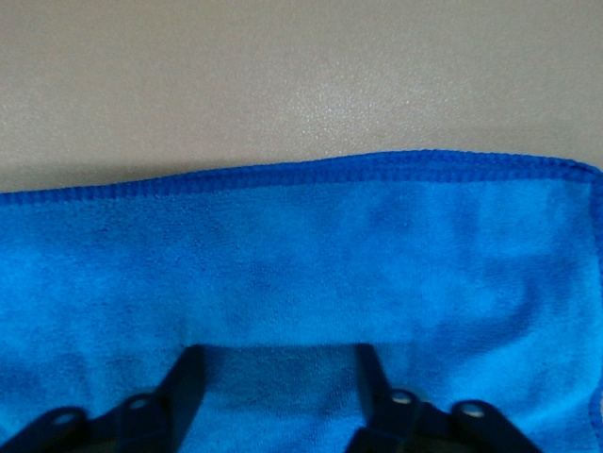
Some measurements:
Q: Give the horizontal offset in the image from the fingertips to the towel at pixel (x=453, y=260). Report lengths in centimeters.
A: Looks like 6.8 cm to the right.
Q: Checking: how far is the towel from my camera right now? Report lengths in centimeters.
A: 14.0 cm, roughly.
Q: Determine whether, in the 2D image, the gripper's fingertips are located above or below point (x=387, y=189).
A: The gripper's fingertips appear below point (x=387, y=189) in the 2D image.
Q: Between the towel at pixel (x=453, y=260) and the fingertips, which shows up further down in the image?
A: The fingertips are further down in the image.
